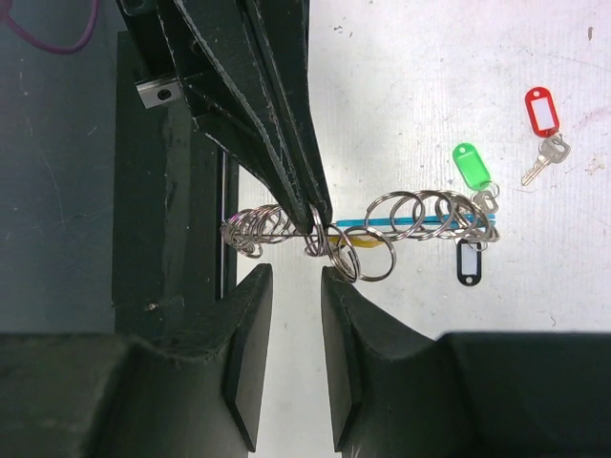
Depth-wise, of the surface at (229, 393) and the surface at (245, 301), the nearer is the surface at (229, 393).
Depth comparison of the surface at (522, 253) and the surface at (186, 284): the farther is the surface at (186, 284).
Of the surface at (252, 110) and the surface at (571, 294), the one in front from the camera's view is the surface at (252, 110).
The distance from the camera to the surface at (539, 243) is 0.352 metres.
